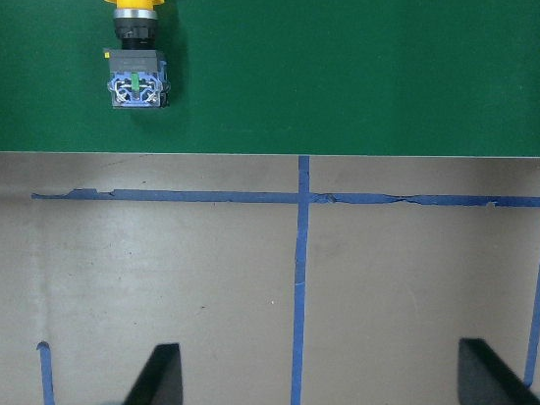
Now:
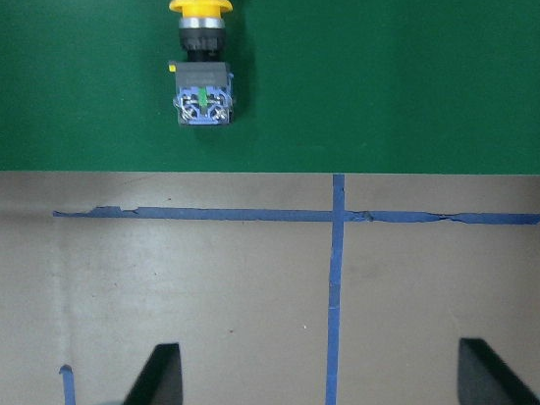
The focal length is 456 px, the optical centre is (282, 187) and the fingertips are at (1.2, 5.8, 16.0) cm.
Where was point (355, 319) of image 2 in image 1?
[320, 294]
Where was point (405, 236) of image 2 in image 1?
[366, 217]
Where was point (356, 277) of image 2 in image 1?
[321, 254]
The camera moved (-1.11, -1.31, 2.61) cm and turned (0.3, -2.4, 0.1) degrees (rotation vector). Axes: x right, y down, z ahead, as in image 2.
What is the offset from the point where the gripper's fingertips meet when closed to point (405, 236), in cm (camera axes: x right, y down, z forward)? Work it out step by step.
In image 1: (366, 217)
Lens distortion: small
Without the rotation = (366, 217) rotated by (-0.3, 2.4, -0.1) degrees = (386, 220)
Disparity in x = 386 - 405 = -19 px
Pixels from centre = 386 - 282 = 104 px
Depth = (focal length · move right - pixels from centre · move ahead) / disparity = (456 · (-1.11) - 104 · 2.61) / (-19) = (-506.16 - 271.44) / (-19) = -777.6 / (-19) = 40.9 cm
Right of the camera = (x - centre x) · depth / focal length = (405 - 282) · 40.9 / 456 = 11.0 cm
Down from the camera = (y - centre y) · depth / focal length = (236 - 187) · 40.9 / 456 = 4.4 cm
From the fingertips = (right, down, depth) - fingertips = (11.0, 4.4, 40.9) - (1.2, 5.8, 16.0) = (9.8, -1.4, 24.9) cm
Between the fingers? no
